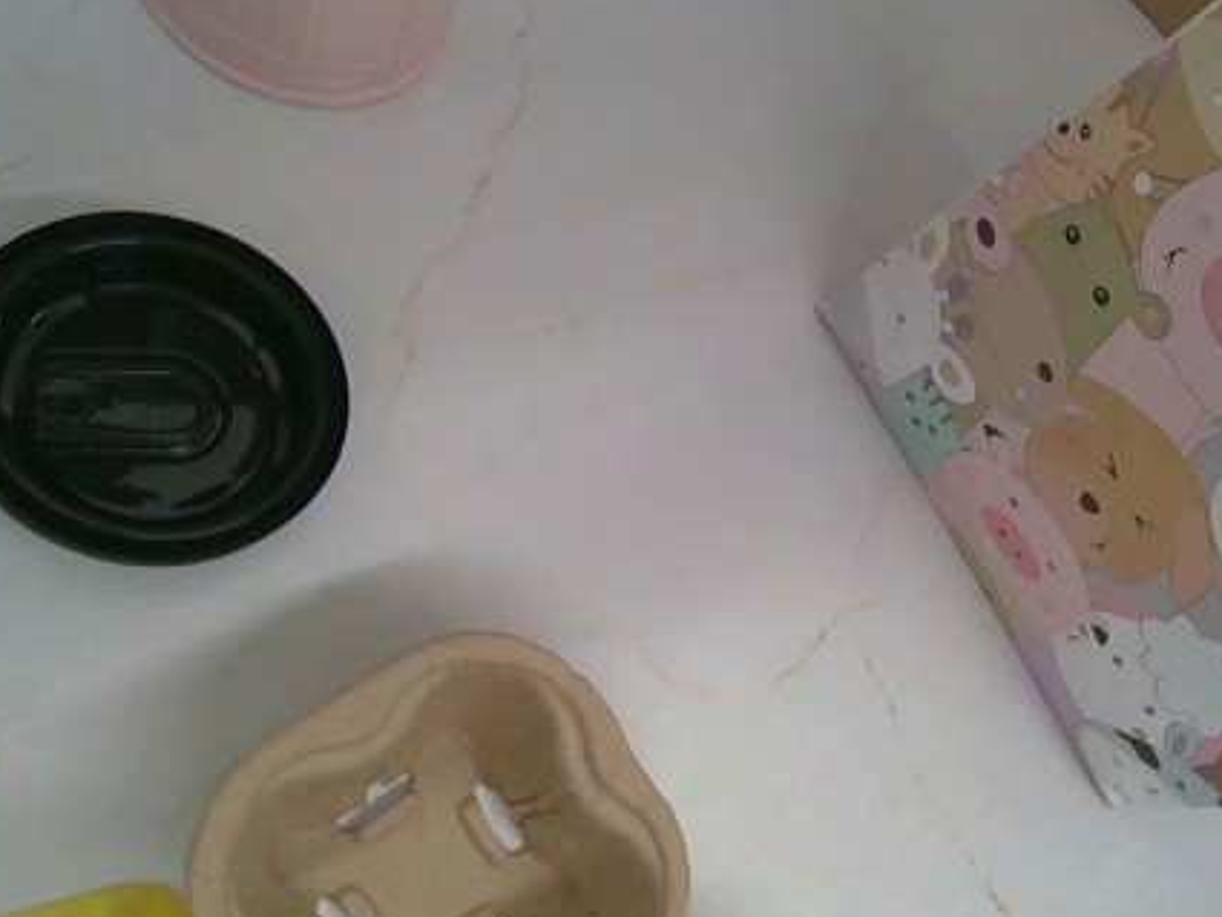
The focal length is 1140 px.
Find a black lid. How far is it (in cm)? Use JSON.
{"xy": [142, 383], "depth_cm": 28.5}
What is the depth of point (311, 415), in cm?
29.4
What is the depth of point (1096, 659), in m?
0.358
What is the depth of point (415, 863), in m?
0.294
